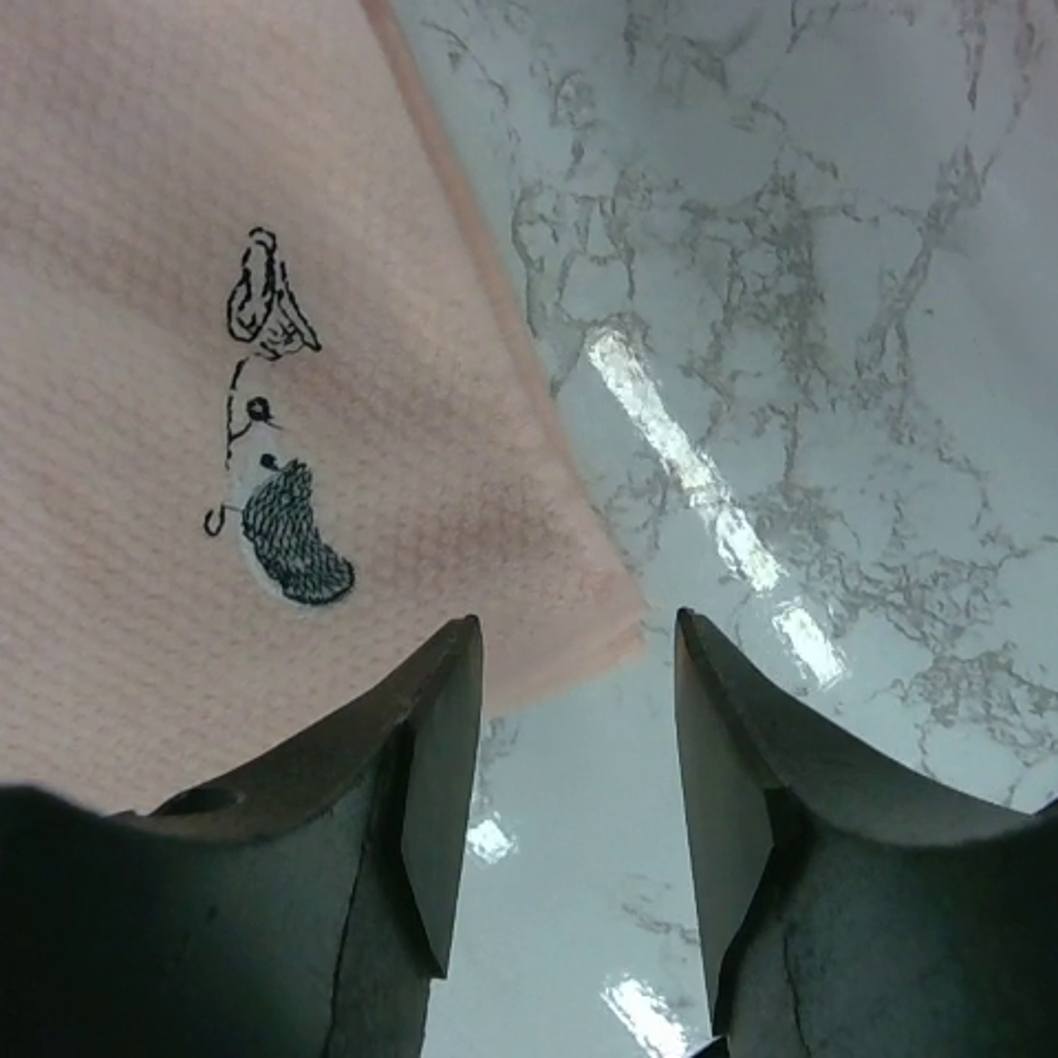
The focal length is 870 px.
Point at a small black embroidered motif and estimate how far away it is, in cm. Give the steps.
Location: (265, 314)
Edge pixels: (228, 313), (289, 287)
Size in pixels = √((289 − 228)² + (313 − 287)²) = 66 px
Actual size ≈ 1.5 cm
Depth = focal length × actual size ÷ size in pixels = 870 × 1.5 ÷ 66 = 19.8 cm
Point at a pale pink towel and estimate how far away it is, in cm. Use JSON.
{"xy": [133, 199], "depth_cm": 18.7}
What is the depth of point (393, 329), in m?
0.20
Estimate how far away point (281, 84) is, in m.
0.19
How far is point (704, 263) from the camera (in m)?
0.20
